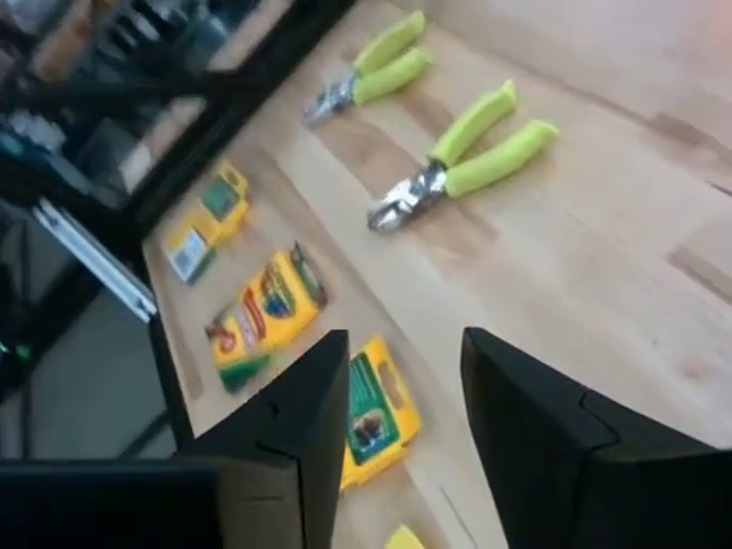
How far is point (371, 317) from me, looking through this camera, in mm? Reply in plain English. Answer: The depth of point (371, 317) is 338 millimetres.
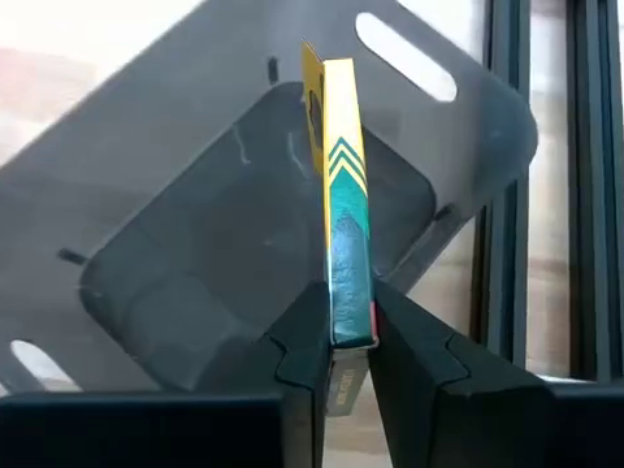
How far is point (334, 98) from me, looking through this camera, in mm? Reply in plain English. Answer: The depth of point (334, 98) is 116 millimetres.
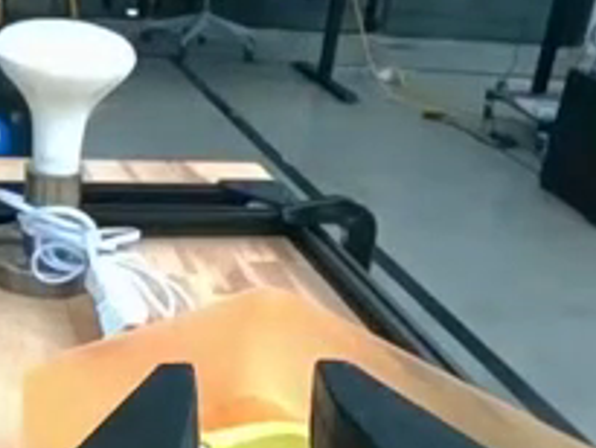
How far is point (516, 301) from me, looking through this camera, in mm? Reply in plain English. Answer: The depth of point (516, 301) is 2771 millimetres.
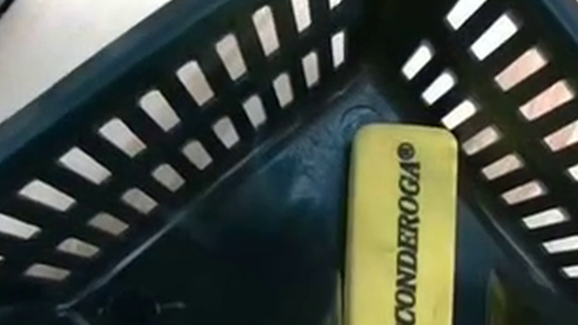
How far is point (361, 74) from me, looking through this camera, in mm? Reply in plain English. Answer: The depth of point (361, 74) is 138 millimetres.
